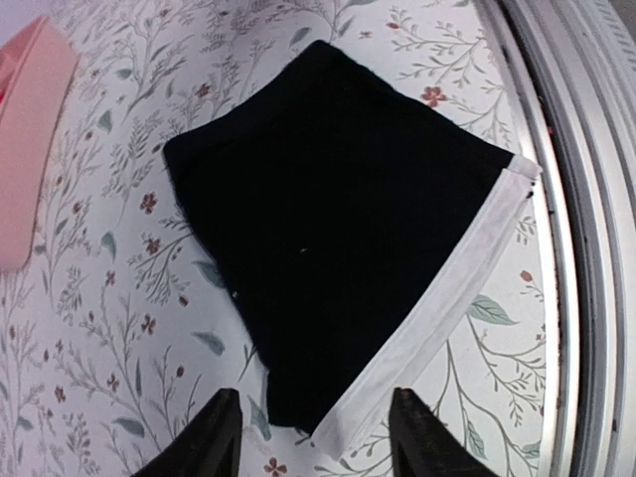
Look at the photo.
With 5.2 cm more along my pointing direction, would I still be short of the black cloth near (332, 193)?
yep
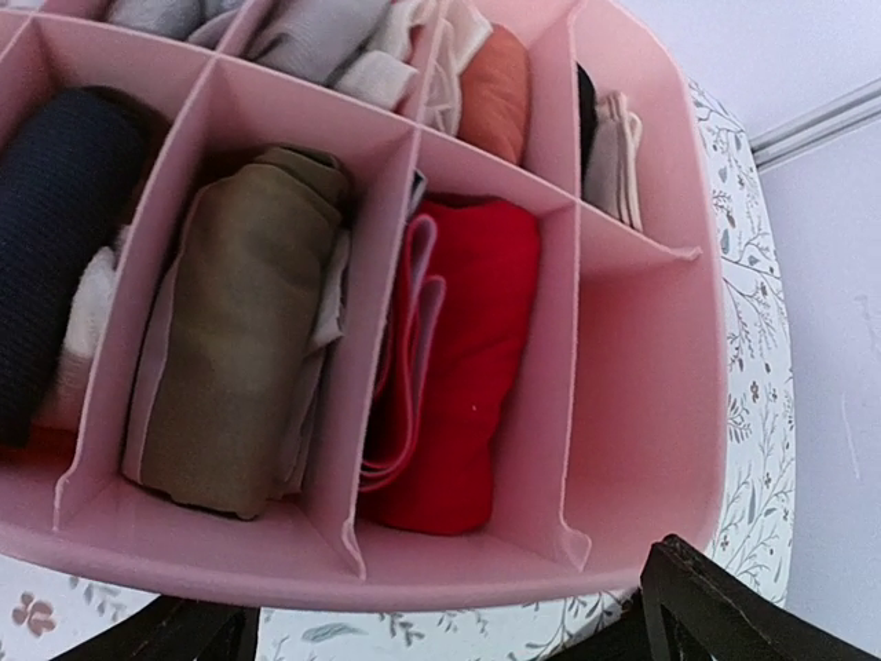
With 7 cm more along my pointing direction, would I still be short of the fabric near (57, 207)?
nope
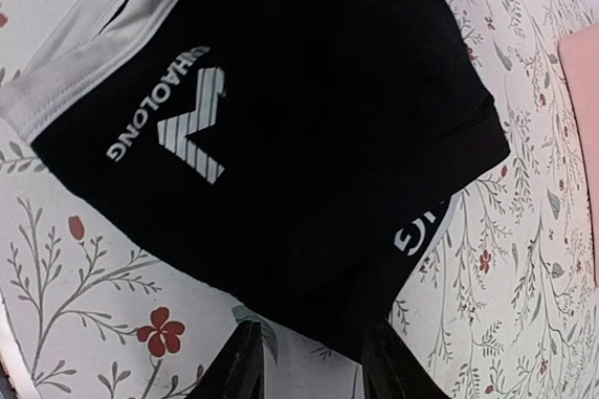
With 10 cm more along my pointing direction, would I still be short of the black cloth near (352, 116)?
nope
